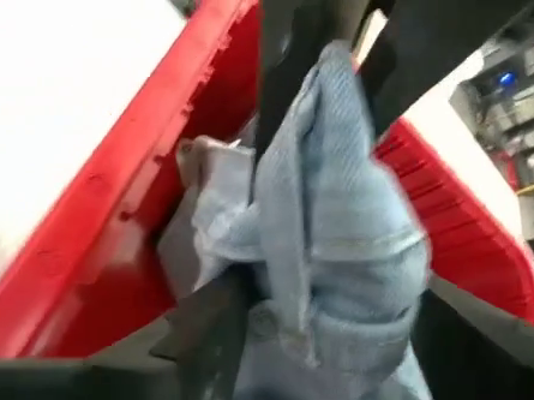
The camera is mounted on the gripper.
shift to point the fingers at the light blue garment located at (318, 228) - left: 4mm, then up: 23mm
